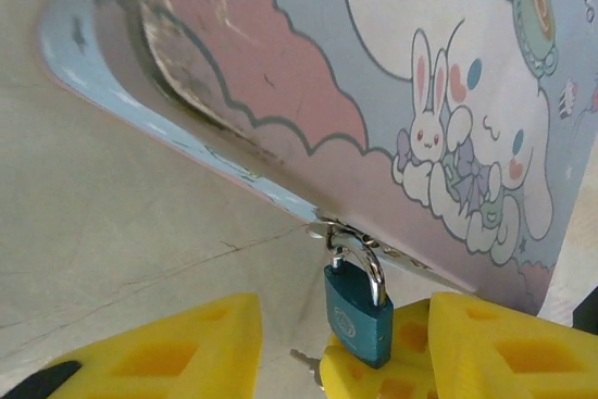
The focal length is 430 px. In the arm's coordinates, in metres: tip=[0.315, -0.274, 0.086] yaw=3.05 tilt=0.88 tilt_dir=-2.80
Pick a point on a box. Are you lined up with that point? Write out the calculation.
Box: at (326, 33)
Going straight down, the gripper lands at: (193, 247)
Gap right in the image ≈ -0.015 m (measured parallel to the ground, though from here the point appears right of the landing spot)
Gap up in the image ≈ 0.058 m
Image right, in the arm's axes = (cos(yaw), sin(yaw)) = (cos(3.05), sin(3.05)) = (-0.996, 0.091)
Image up, in the arm's axes = (-sin(yaw), cos(yaw)) = (-0.091, -0.996)
Move = gap right × image right + gap up × image up = -0.015 × (-0.996, 0.091) + 0.058 × (-0.091, -0.996) = (0.010, -0.059) m
Goal = tip + move = (0.315, -0.274) + (0.010, -0.059) = (0.325, -0.333) m
Length of the move = √(0.010² + (-0.059)²) = 0.060 m
Lined up (within 0.02 m)? 0.060 ≥ 0.02, so no
